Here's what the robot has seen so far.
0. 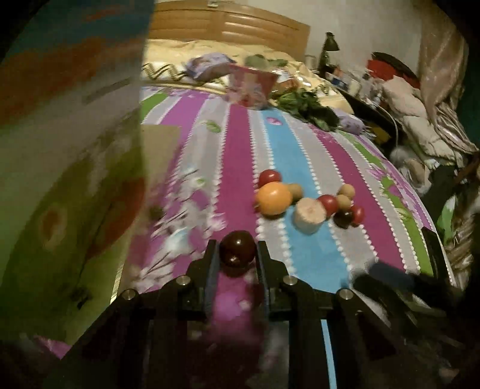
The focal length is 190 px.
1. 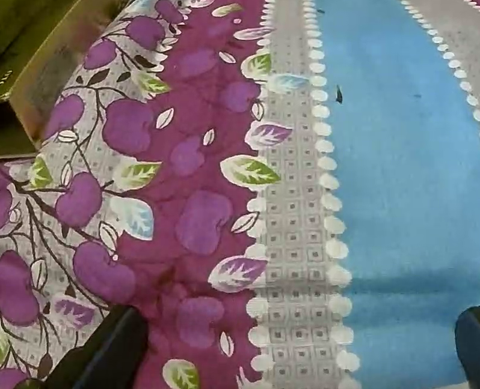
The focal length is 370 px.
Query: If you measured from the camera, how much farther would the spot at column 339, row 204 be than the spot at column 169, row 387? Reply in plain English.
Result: 2.4 centimetres behind.
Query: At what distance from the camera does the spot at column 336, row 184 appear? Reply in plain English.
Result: I'd say 12.0 centimetres.
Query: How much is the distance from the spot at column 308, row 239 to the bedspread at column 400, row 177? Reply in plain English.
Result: I get 4.1 centimetres.
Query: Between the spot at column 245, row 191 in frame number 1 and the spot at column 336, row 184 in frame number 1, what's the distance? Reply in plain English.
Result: About 3.1 centimetres, straight-line.
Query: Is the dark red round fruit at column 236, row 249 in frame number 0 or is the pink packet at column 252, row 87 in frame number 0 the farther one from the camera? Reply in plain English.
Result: It would be the pink packet.
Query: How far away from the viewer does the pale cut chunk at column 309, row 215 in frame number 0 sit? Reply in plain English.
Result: Roughly 17.0 centimetres from the viewpoint.
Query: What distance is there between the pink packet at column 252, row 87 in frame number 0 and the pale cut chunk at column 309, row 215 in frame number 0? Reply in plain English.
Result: It's about 33.2 centimetres.
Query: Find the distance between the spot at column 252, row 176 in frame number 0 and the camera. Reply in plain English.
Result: 21.8 centimetres.
